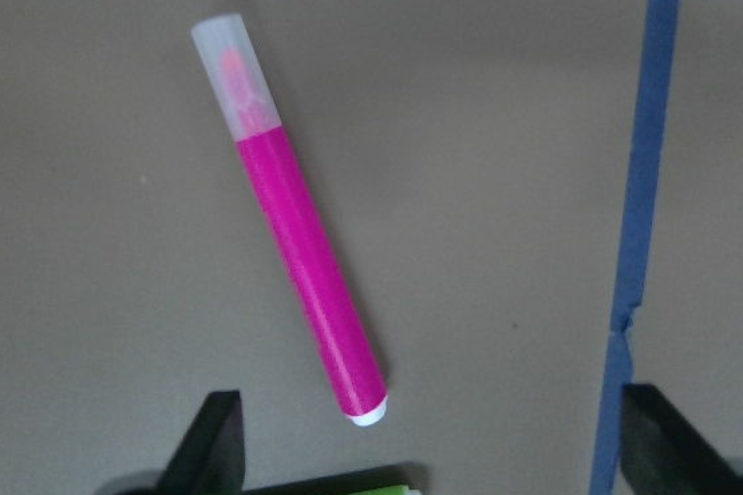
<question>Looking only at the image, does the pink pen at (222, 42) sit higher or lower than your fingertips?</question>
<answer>The pink pen at (222, 42) is higher in the image.</answer>
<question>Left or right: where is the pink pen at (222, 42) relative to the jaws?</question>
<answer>Going by the photo, left.</answer>
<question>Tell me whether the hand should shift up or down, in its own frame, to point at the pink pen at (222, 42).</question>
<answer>You'd move up.</answer>
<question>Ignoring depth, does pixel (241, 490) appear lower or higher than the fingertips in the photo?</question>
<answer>Pixel (241, 490) is lower in the photo.</answer>
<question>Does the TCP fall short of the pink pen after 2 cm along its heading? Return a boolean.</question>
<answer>true</answer>
